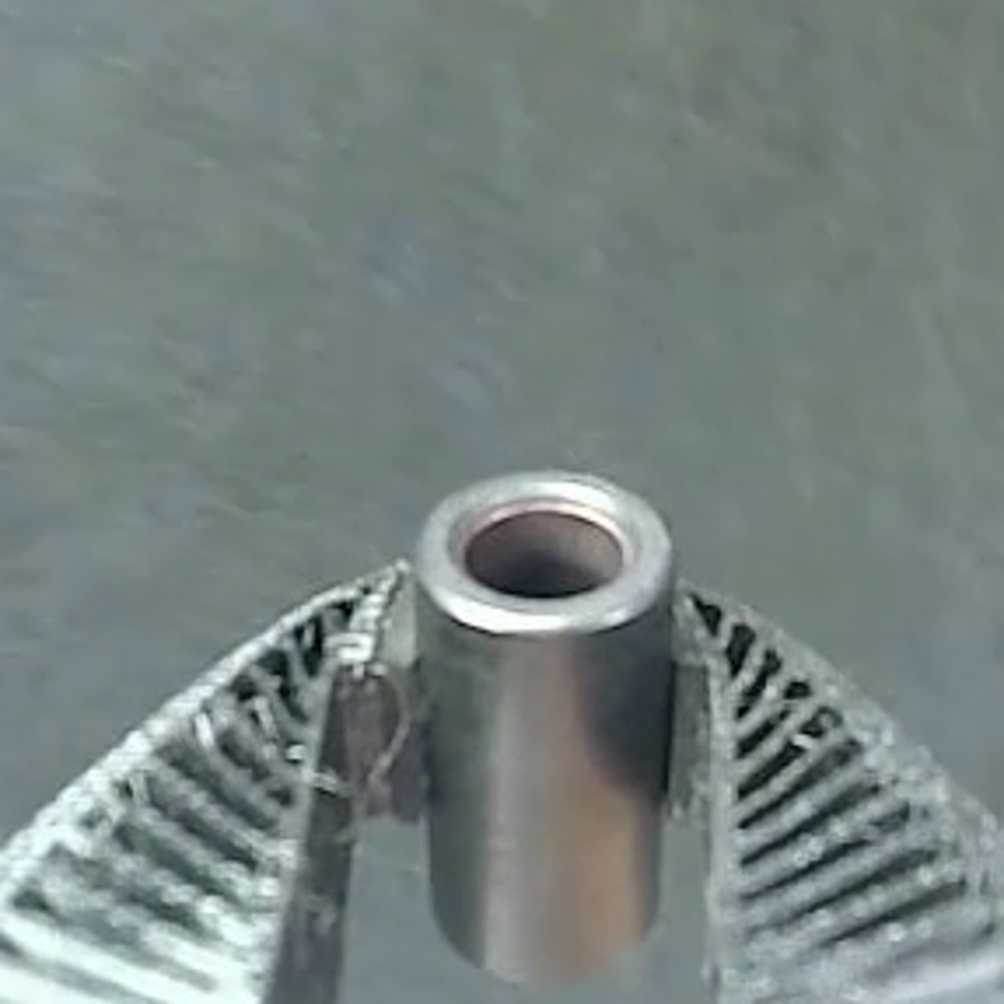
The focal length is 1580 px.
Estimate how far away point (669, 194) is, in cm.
20.5
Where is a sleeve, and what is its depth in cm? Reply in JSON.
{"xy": [550, 750], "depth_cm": 11.6}
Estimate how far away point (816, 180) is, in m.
0.211
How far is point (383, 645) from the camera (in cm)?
11.8
